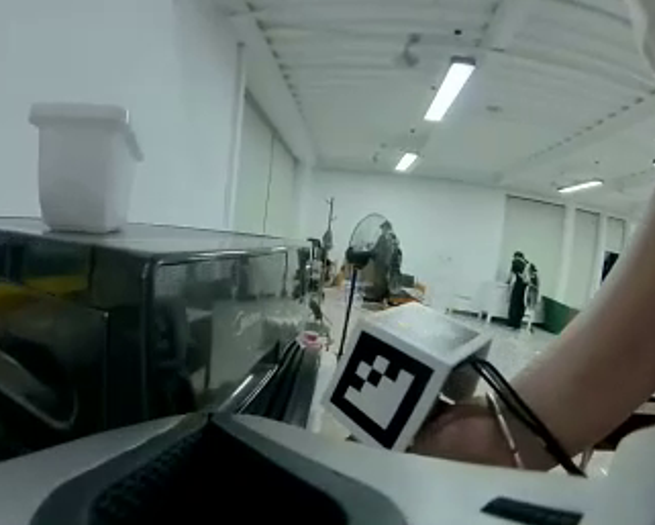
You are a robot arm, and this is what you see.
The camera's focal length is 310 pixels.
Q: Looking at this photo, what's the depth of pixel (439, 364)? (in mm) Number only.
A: 160
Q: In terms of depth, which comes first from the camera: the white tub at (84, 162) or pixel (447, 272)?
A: white tub at (84, 162)
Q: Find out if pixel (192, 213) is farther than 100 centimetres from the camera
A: Yes.
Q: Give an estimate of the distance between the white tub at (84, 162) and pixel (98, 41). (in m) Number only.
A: 1.235
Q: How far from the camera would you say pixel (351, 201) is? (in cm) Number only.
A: 609.4
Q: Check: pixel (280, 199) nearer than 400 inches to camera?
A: Yes.
